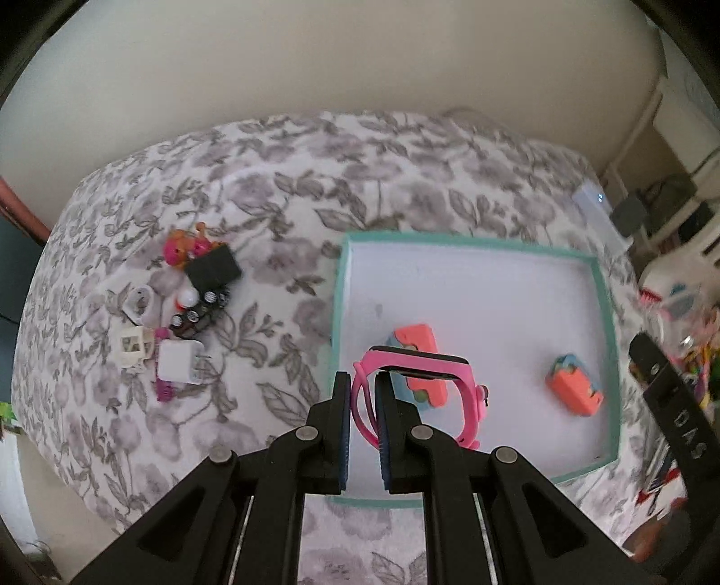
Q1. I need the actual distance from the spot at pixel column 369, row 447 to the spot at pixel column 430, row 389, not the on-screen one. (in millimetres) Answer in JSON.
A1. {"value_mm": 71}

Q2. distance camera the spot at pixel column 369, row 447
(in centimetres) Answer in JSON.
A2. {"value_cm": 21.0}

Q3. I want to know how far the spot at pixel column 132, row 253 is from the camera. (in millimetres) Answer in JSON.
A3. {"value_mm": 296}

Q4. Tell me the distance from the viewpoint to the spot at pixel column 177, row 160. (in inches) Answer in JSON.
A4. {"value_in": 14.0}

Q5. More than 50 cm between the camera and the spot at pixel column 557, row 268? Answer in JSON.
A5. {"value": false}

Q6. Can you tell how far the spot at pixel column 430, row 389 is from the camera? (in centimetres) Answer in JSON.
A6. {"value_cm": 20.3}

